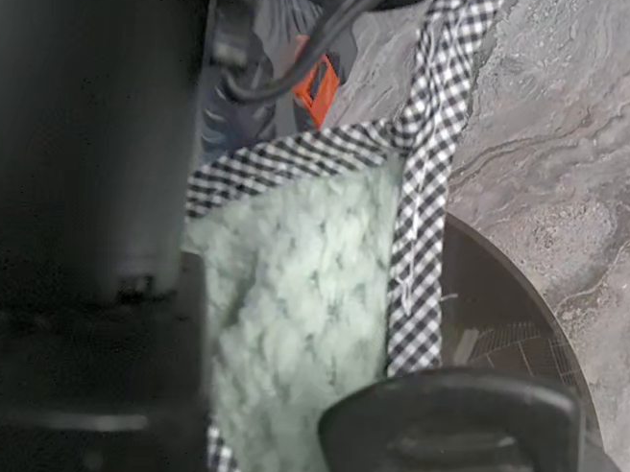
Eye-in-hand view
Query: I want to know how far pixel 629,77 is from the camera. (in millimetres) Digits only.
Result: 404
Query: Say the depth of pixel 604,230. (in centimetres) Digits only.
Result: 36.9
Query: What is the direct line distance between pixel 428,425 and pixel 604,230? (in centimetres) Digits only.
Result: 33.2
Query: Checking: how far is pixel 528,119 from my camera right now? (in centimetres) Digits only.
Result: 42.1
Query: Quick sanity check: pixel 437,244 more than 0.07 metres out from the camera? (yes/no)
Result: yes
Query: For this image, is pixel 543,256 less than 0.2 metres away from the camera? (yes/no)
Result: no
